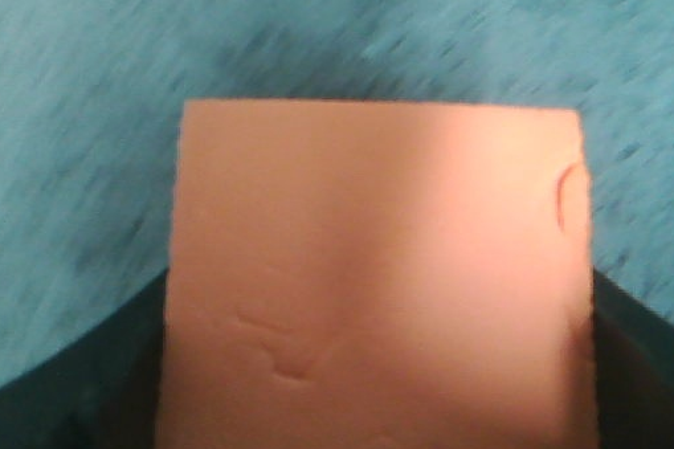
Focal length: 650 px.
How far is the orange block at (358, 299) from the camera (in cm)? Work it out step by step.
Physical span ~ 6.0 cm
Edge pixels: (167, 299), (591, 299)
Span in pixels = 591 - 167 = 424 px
Distance = focal length * physical span / span in pixels = 650 * 6.0 / 424 = 9.2 cm
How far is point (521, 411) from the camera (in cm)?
8.8
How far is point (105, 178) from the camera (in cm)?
16.4
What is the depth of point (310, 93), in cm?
16.3
